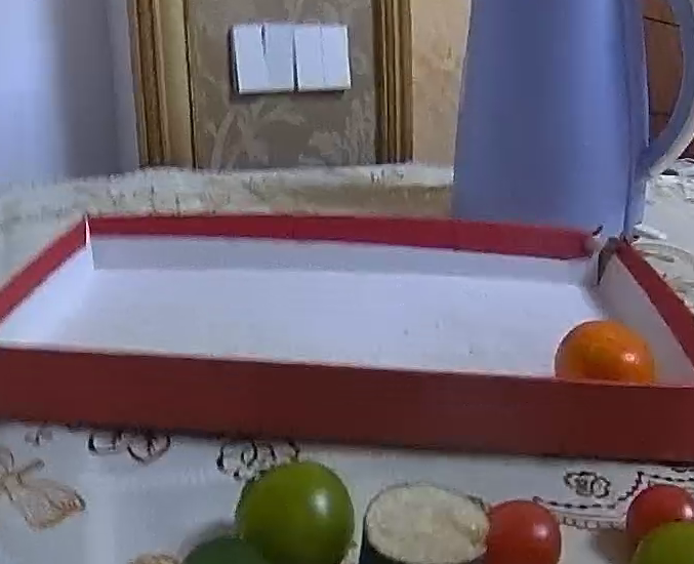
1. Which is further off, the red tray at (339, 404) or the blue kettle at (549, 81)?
the blue kettle
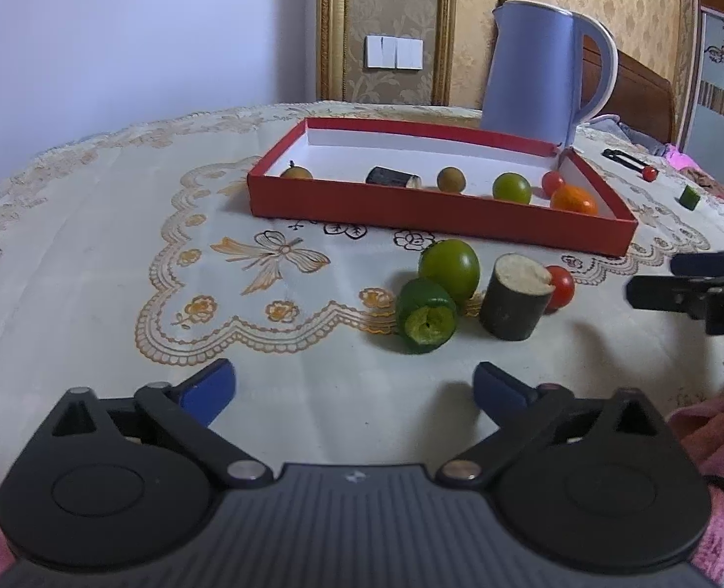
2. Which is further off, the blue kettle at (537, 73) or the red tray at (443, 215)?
the blue kettle
